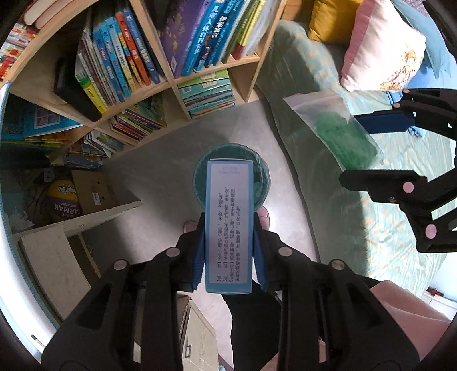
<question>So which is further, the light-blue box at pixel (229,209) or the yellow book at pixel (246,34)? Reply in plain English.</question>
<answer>Probably the yellow book.</answer>
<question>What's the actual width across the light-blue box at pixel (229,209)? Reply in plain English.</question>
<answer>About 1.1 in across.</answer>
